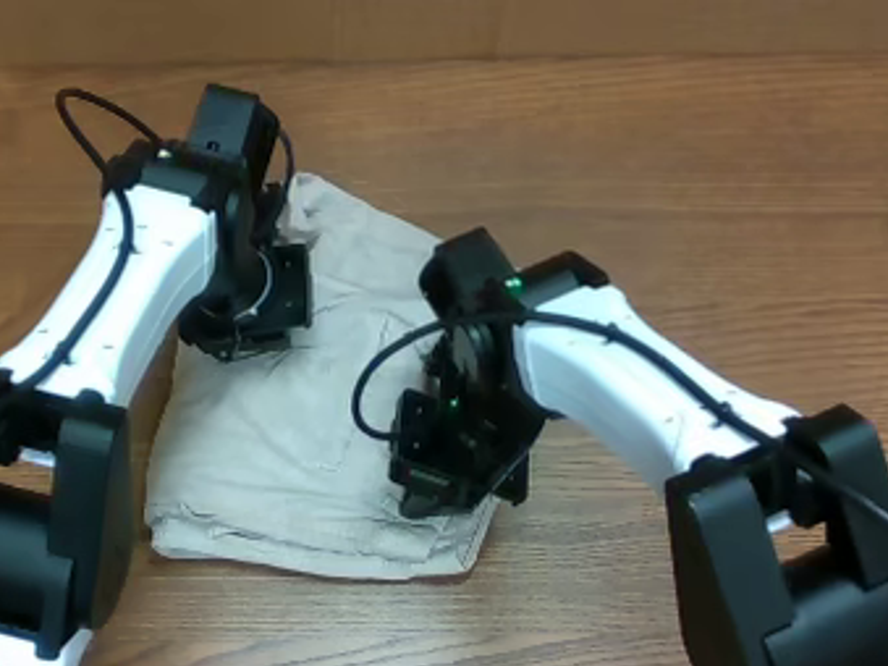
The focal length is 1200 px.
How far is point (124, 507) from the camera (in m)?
0.602
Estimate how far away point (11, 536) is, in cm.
58.3
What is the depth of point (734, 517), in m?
0.507
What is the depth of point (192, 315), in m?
0.888
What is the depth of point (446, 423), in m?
0.820
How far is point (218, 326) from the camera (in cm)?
88.0
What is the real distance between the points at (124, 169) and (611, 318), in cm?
29.2
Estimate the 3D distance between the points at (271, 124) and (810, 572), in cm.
46.9
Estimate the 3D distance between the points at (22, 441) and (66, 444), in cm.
5.7
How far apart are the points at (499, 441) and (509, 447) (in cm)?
0.9
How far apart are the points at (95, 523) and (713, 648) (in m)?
0.291
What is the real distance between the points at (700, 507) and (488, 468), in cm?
32.2
